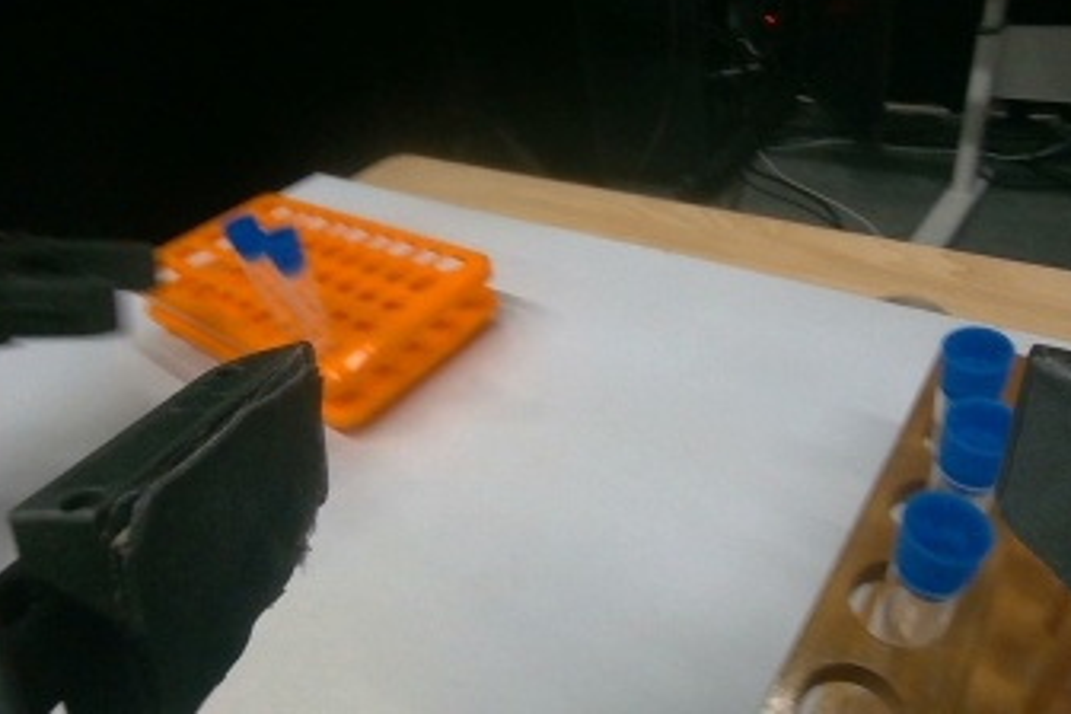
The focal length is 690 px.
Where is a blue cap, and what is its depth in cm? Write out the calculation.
Location: (945, 543)
Opposite edges: (925, 597), (958, 497)
Apparent size = √((958 − 925)² + (597 − 497)²) = 105 px
Actual size ≈ 2.1 cm
Depth = focal length × actual size ÷ apparent size = 690 × 2.1 ÷ 105 = 13.8 cm
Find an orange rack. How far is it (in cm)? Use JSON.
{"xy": [403, 291], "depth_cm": 38.5}
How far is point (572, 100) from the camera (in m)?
1.615
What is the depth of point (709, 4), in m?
1.669
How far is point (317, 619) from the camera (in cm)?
28.3
